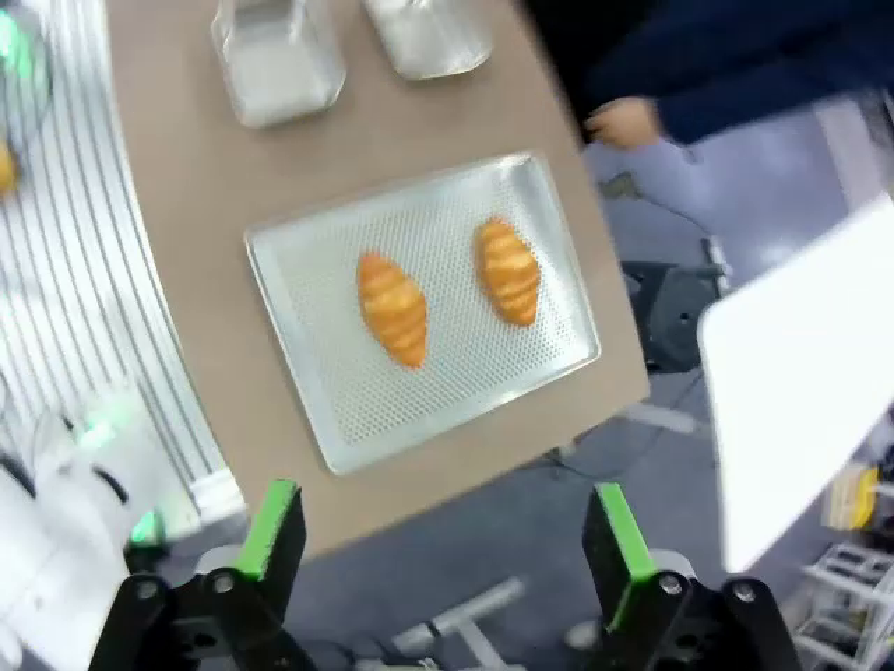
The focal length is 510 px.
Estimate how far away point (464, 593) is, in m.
1.65
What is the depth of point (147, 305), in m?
0.63
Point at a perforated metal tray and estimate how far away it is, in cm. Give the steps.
Location: (370, 408)
Edge pixels: (390, 190), (470, 418)
Span in the image = sqrt((470 - 390)^2 + (418 - 190)^2) = 242 px
Actual span: about 30.3 cm
Depth = focal length * actual span / span in the image = 510 * 30.3 / 242 = 63.9 cm
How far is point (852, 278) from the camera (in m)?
0.98
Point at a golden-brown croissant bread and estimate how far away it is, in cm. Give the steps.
Location: (393, 301)
Edge pixels: (384, 259), (405, 365)
Span in the image = sqrt((405 - 384)^2 + (365 - 259)^2) = 108 px
Actual span: about 12.6 cm
Depth = focal length * actual span / span in the image = 510 * 12.6 / 108 = 59.5 cm
